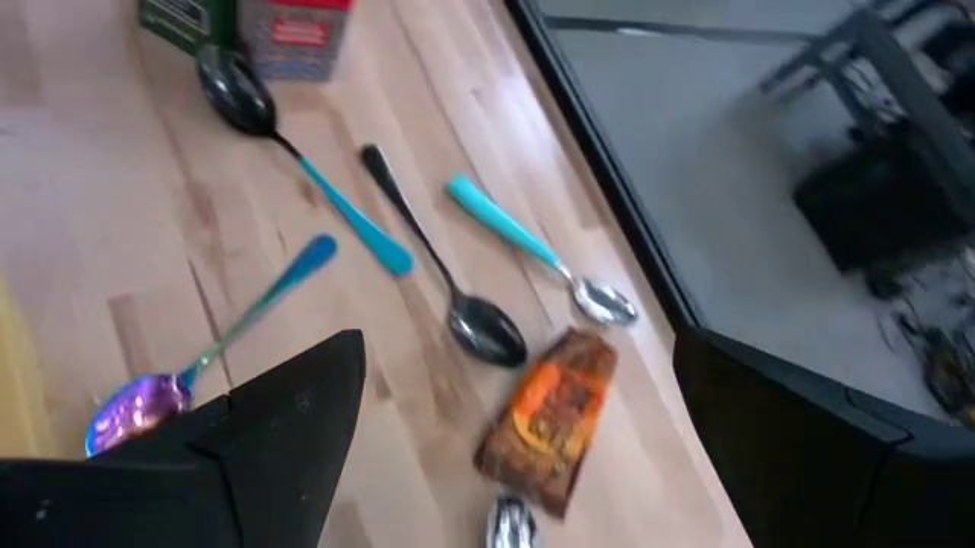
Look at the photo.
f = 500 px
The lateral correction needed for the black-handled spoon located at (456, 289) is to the left.
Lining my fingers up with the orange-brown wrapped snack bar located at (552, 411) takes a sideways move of 3.7 cm right.
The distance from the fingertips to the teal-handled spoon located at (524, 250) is 30.6 cm.
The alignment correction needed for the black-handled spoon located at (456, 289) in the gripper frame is 3.3 cm left and 8.8 cm down.
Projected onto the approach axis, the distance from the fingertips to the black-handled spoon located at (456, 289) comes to 24.9 cm.
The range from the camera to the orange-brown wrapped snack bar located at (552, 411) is 35.6 cm.
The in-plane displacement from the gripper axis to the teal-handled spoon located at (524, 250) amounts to 2.1 cm right and 7.3 cm down.
